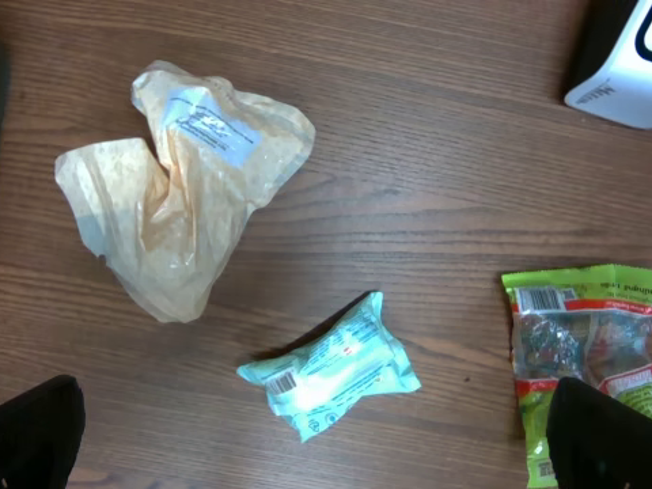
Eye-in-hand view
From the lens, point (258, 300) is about 372 millimeters away.
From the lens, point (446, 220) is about 383 millimeters away.
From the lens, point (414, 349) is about 387 millimeters away.
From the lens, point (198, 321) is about 368 millimeters away.
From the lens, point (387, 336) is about 351 millimeters away.
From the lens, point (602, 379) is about 385 millimeters away.
